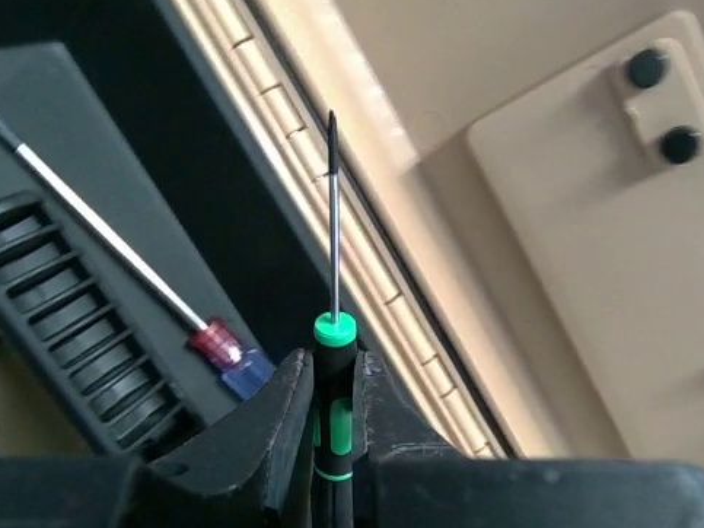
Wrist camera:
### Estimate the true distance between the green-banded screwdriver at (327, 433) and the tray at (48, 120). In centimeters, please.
15.6 cm

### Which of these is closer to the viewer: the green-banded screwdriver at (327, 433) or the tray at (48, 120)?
the green-banded screwdriver

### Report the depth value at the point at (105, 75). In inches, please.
8.7 in

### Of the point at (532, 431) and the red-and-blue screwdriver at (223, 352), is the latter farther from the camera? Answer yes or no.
no

